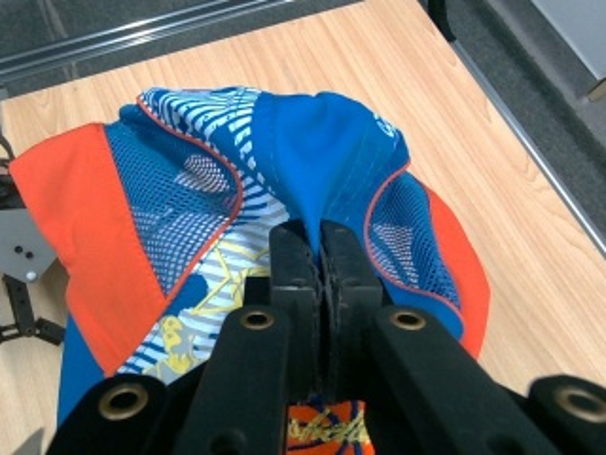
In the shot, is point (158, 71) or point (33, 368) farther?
point (158, 71)

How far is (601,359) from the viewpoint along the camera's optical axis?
1.326ft

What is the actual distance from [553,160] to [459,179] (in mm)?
991

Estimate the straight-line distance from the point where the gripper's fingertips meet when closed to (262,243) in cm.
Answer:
1.5

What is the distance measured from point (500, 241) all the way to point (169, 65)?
0.403 meters

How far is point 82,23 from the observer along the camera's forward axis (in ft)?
3.911

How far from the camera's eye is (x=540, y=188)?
0.465m

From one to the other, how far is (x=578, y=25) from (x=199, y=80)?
1306 millimetres

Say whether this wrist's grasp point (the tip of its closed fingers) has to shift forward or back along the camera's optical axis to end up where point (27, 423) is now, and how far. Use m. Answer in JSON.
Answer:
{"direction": "forward", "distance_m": 0.197}

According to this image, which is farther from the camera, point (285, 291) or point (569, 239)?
point (569, 239)

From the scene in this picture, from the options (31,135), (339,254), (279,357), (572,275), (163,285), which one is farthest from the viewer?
(572,275)

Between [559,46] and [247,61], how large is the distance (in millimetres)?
1267

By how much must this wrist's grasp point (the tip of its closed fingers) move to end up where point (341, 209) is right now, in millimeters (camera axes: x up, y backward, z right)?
(12, -17, 11)

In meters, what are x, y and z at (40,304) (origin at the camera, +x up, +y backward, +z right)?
(-0.066, -0.339, -0.227)

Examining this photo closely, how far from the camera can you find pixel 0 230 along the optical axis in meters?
0.231

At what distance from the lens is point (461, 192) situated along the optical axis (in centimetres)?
44.9

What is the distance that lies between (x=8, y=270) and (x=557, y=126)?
1.461 m

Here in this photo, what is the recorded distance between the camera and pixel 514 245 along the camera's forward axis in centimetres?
43.5

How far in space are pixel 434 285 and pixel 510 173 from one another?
40.1 centimetres

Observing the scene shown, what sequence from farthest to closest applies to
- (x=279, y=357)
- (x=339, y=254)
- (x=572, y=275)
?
(x=572, y=275) → (x=339, y=254) → (x=279, y=357)

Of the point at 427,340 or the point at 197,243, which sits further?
the point at 197,243

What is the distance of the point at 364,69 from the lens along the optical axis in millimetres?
491

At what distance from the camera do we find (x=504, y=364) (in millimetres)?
387

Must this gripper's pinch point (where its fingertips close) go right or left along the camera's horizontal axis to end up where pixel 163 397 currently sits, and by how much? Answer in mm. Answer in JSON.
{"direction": "left", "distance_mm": 20}

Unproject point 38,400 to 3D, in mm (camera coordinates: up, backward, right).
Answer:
(-140, -316, -214)

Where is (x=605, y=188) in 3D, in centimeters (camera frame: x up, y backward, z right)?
(11.2, -124.0, 86.5)

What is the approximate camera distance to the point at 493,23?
1425 millimetres
